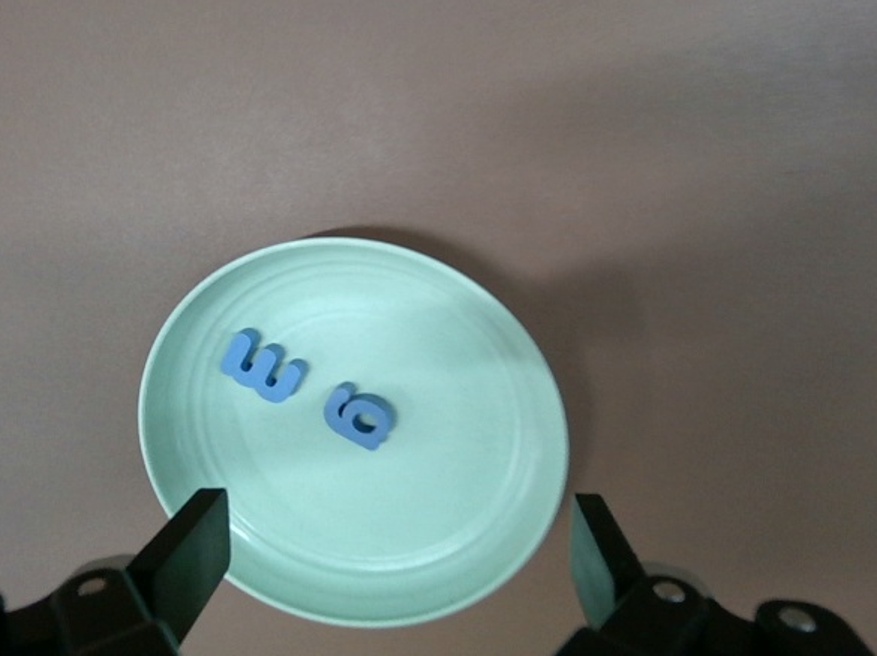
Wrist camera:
[request] Is the green plate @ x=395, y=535 located on the left relative to the gripper in this image? Return a boolean.
[reply] true
[request] wrist view, fingers at the green plate, up or down?
[reply] down
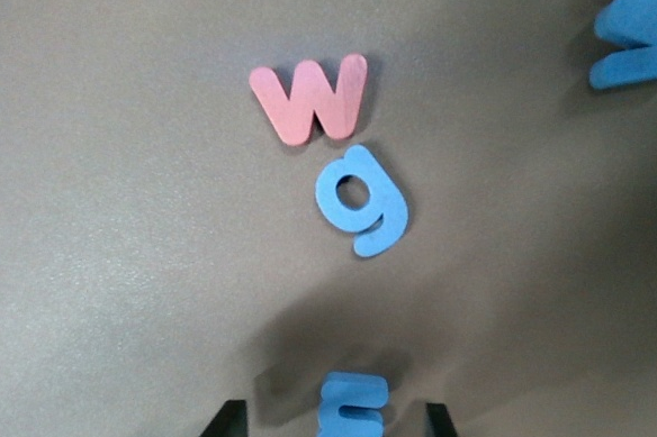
[request] Is the blue foam letter @ x=385, y=209 located on the left relative to the gripper in this image? Return a boolean.
[reply] false
[request] wrist view, fingers at the blue foam letter @ x=385, y=209, up or down?
[reply] up
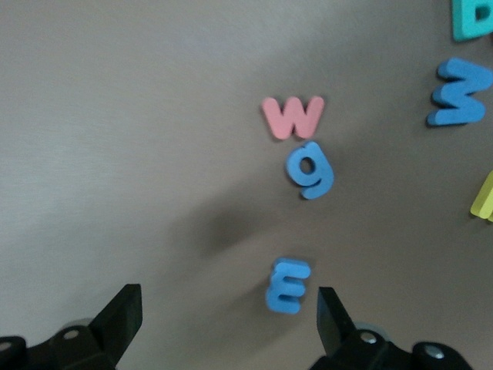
[request] Is the blue foam letter @ x=476, y=77 located on the left relative to the gripper in this image? Return a boolean.
[reply] false
[request] wrist view, fingers at the blue foam letter @ x=476, y=77, up or down?
[reply] up
